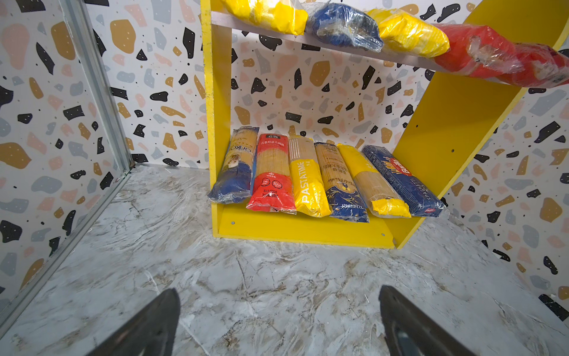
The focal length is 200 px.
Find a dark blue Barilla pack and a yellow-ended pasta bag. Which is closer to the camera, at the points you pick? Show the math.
Dark blue Barilla pack: at (425, 205), depth ≈ 42.2 cm
Yellow-ended pasta bag: at (311, 202), depth ≈ 37.8 cm
Depths: 37.8 < 42.2
Answer: yellow-ended pasta bag
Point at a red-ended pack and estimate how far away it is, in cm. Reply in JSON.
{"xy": [273, 197], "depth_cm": 36.1}
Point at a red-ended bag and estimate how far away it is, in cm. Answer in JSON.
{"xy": [481, 55], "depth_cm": 26.1}
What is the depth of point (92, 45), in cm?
46.9
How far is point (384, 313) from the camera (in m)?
0.091
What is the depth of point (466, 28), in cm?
26.5
